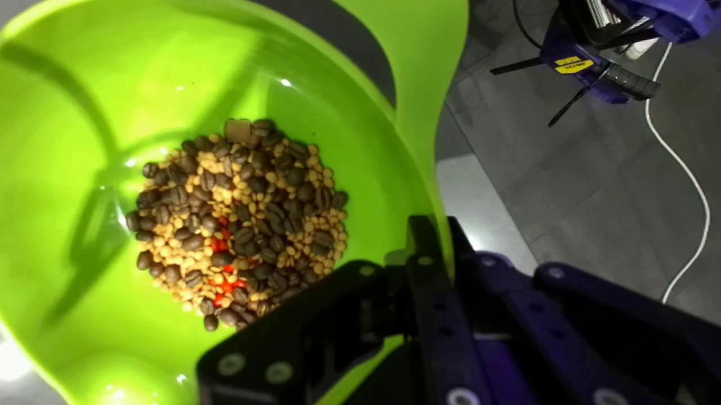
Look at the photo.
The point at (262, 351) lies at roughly 8.8 cm from the camera.
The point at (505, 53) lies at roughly 131.6 cm from the camera.
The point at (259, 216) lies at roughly 23.7 cm from the camera.
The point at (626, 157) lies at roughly 150.7 cm from the camera.
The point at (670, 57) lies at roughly 146.5 cm from the camera.
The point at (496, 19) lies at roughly 128.4 cm from the camera.
